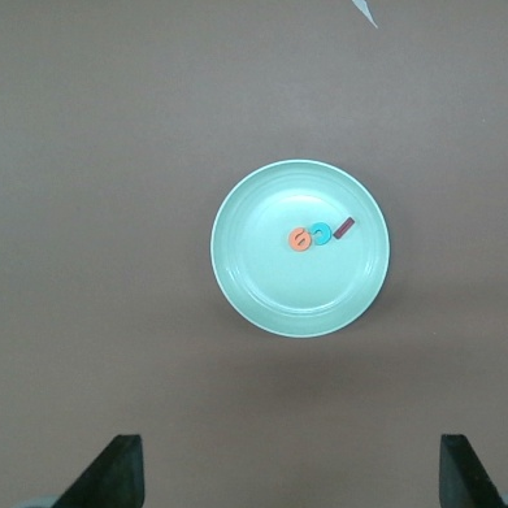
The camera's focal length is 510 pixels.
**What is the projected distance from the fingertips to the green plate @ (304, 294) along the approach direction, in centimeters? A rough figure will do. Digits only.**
41

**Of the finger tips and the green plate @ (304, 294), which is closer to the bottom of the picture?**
the finger tips

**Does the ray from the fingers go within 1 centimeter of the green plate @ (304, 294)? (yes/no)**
no

